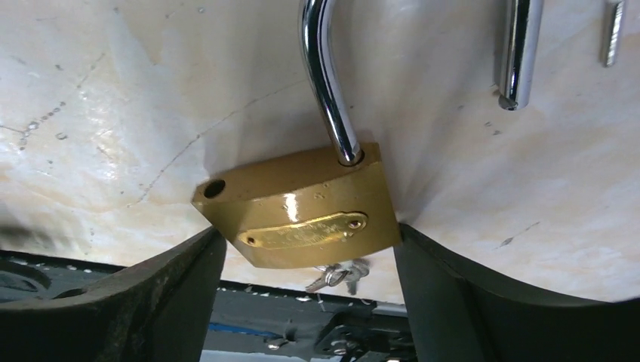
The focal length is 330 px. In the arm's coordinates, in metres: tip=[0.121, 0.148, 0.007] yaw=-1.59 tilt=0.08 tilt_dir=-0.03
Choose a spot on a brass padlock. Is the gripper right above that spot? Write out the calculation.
Brass padlock: pixel (299, 207)
Going straight down, the gripper lands at: (311, 228)
Offset right in the image ≈ -0.003 m
Offset up in the image ≈ 0.040 m
Image right, in the arm's axes = (cos(yaw), sin(yaw)) = (cos(-1.59), sin(-1.59)) = (-0.019, -1.000)
Image up, in the arm's axes = (-sin(yaw), cos(yaw)) = (1.000, -0.019)
Move = offset right × image right + offset up × image up = -0.003 × (-0.019, -1.000) + 0.040 × (1.000, -0.019) = (0.040, 0.002) m
New position = tip + move = (0.121, 0.148) + (0.040, 0.002) = (0.161, 0.150) m
Length of the move = √(0.040² + 0.002²) = 0.040 m
Lined up (within 0.02 m)? 0.040 ≥ 0.02, so no
